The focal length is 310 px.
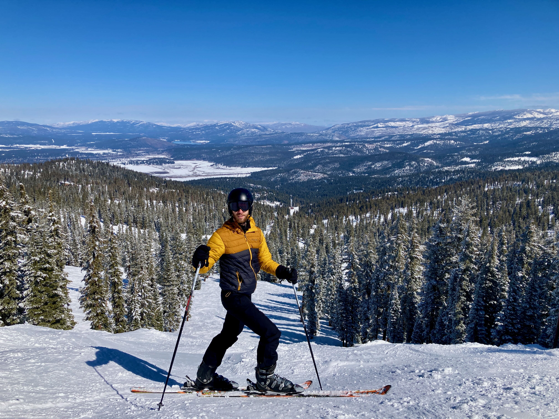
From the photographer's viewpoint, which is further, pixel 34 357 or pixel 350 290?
pixel 350 290

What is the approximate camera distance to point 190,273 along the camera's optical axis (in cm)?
5081

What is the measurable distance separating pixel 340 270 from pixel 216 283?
3441 centimetres

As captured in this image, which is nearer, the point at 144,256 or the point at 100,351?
the point at 100,351

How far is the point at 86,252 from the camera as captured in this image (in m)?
25.5

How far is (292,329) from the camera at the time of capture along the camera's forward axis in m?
38.8

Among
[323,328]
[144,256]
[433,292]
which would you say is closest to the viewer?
[433,292]

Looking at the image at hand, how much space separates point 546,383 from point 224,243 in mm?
6387

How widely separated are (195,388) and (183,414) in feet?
3.60

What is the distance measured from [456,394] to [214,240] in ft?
16.6

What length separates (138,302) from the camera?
29016mm

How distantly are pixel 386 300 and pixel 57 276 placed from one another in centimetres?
2674

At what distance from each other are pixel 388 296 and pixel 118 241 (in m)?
50.2

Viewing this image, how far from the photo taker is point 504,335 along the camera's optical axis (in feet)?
82.0

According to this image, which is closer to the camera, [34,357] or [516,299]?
[34,357]

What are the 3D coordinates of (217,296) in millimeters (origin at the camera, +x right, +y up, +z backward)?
(-10700, -15033, -52844)

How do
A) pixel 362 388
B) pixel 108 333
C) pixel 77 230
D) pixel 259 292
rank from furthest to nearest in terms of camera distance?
pixel 77 230 → pixel 259 292 → pixel 108 333 → pixel 362 388

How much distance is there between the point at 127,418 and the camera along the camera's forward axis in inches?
186

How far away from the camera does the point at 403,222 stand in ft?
91.9

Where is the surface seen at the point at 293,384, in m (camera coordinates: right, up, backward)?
(0.27, -3.43, -6.03)

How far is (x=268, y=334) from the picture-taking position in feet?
18.1

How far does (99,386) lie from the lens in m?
6.20

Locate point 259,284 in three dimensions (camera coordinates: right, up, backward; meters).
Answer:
(-4.09, -15.62, -63.69)
